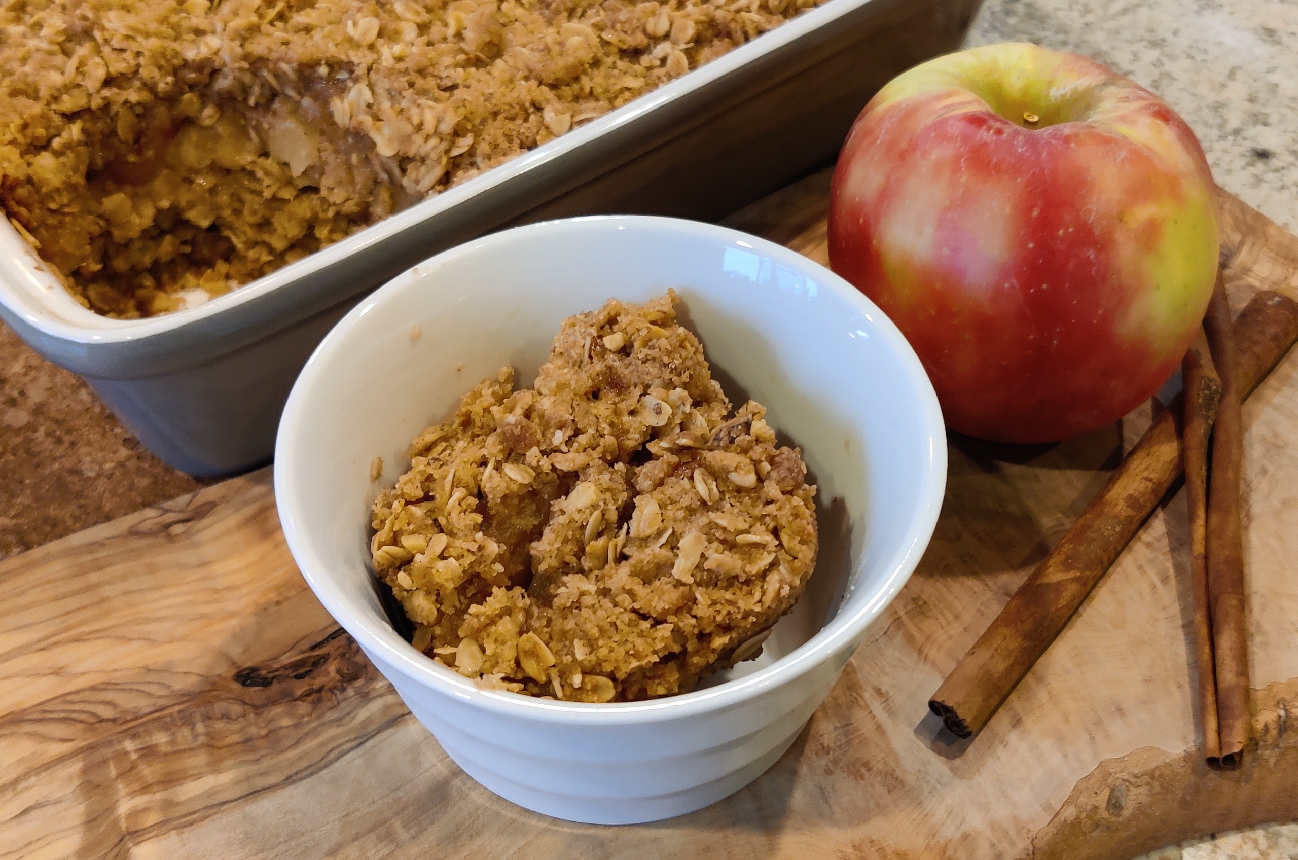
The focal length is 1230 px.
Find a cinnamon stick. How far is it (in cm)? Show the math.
Location: (1227, 546)
Edge pixels: (1219, 277), (1231, 768)
Span in pixels = sqrt((1231 - 1219)^2 + (768 - 277)^2) = 491 px
Real span ≈ 8.7 cm
Depth = focal length * real span / span in pixels = 1230 * 8.7 / 491 = 21.8 cm
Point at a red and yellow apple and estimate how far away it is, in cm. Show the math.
Location: (1028, 235)
Edge pixels: (907, 72), (1149, 395)
Span in pixels = sqrt((1149 - 907)^2 + (395 - 72)^2) = 404 px
Real span ≈ 7.4 cm
Depth = focal length * real span / span in pixels = 1230 * 7.4 / 404 = 22.5 cm
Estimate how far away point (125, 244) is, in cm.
29.1
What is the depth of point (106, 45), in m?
0.269
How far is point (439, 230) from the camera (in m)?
0.236
